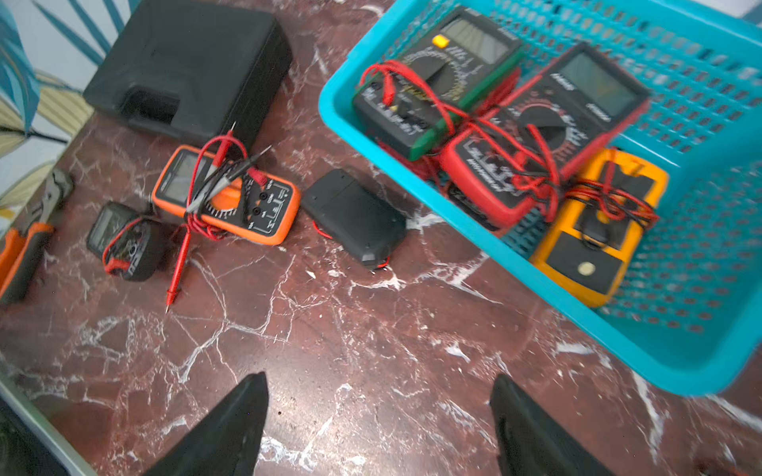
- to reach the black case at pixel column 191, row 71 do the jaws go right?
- no
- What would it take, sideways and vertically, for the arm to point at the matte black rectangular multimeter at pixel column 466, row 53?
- right by 8.6 centimetres and up by 11.8 centimetres
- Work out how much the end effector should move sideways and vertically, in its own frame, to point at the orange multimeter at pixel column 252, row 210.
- left by 14.6 centimetres and down by 2.9 centimetres
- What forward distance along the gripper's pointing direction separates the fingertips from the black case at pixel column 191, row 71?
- 32.6 centimetres
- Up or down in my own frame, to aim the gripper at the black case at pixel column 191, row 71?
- up
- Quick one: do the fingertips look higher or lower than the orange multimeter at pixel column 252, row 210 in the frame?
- lower
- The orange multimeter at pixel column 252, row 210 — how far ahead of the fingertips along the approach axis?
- 23.0 centimetres
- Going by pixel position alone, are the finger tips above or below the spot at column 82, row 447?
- above
